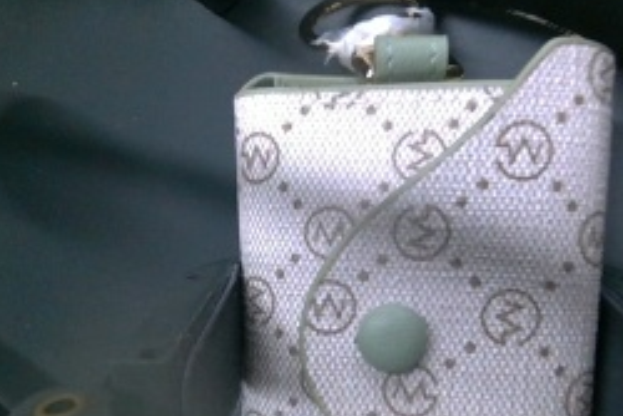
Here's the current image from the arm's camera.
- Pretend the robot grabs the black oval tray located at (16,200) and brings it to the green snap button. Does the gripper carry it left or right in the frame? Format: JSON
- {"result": "right"}
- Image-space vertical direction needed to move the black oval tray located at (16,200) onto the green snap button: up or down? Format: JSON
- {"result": "down"}
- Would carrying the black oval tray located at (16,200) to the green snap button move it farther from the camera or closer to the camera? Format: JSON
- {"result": "closer"}
